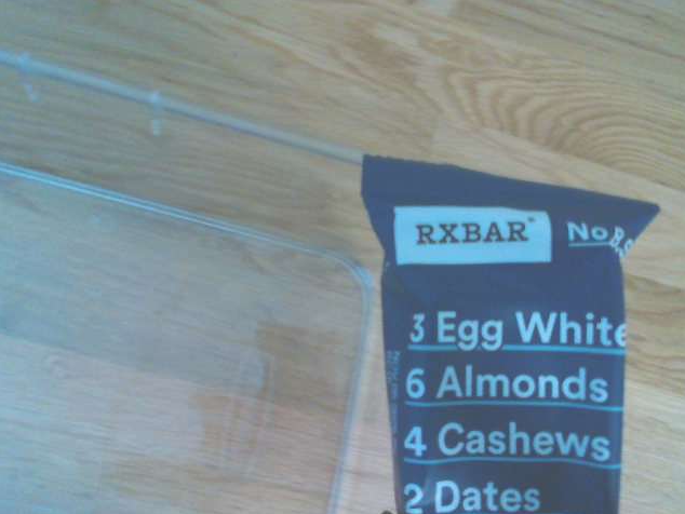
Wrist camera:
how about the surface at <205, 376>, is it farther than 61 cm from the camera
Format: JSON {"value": false}
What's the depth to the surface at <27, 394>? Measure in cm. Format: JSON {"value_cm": 25.5}
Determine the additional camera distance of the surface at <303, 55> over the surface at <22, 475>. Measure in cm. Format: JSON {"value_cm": 5.7}
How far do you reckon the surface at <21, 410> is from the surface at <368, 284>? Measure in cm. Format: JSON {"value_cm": 14.7}
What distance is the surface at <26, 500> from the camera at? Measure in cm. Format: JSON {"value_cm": 24.8}
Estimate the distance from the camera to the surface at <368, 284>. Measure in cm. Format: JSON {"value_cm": 29.1}
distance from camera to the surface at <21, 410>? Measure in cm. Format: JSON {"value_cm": 25.3}
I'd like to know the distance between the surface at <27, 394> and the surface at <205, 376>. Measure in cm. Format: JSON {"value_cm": 6.7}
